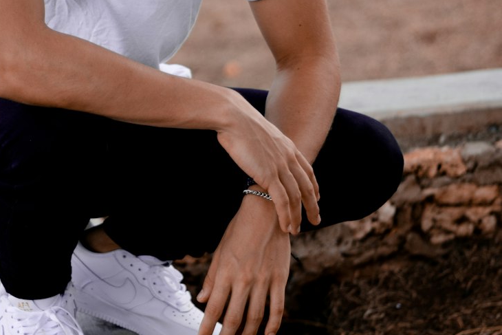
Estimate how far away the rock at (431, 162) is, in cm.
225.4
